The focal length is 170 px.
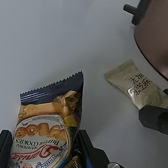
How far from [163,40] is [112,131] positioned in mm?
120

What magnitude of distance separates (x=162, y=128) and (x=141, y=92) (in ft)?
0.154

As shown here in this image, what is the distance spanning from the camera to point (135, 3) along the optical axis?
32.9 cm

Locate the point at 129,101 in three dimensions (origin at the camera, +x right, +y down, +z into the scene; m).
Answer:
(0.046, 0.017, 0.165)

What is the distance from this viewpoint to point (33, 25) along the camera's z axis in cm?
20.3

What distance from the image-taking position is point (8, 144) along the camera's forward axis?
3.64 inches

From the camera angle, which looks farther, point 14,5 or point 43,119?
point 14,5

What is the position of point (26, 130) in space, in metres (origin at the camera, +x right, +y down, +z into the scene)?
(-0.036, 0.030, 0.101)

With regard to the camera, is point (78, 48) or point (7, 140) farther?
point (78, 48)

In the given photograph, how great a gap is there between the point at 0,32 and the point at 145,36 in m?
0.183

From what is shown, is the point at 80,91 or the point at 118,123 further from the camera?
the point at 118,123

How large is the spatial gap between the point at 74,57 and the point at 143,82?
78 millimetres

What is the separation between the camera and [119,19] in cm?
26.0

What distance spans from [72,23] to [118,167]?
19.1cm

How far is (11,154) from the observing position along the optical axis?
90mm

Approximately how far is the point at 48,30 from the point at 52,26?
1.0cm

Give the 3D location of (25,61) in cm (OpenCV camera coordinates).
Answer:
(-5.9, -2.4, 16.5)

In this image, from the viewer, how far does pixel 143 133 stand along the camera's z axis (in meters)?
0.148

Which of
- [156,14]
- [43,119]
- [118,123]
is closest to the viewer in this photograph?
[43,119]

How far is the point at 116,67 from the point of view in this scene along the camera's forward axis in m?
0.174

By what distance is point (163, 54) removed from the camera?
0.609 feet

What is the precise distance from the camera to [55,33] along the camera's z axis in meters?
0.202

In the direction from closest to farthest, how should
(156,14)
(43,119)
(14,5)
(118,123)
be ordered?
1. (43,119)
2. (118,123)
3. (156,14)
4. (14,5)
